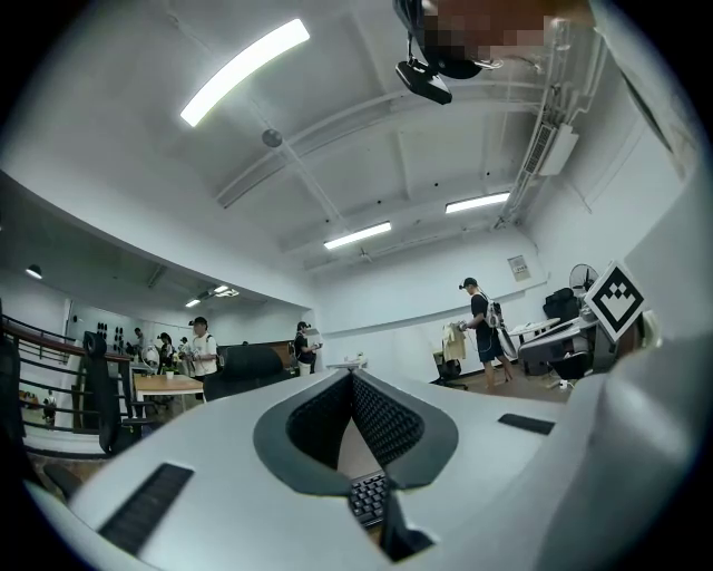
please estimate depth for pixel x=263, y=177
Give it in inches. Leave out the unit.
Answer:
80.4
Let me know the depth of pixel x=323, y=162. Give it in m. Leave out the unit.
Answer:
2.154
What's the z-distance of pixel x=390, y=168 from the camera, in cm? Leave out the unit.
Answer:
239.1
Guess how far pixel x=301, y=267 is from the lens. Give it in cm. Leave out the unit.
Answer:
438.6
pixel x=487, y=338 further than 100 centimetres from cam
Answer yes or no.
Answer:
yes
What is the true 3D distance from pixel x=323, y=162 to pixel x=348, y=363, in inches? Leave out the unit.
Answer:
160.2
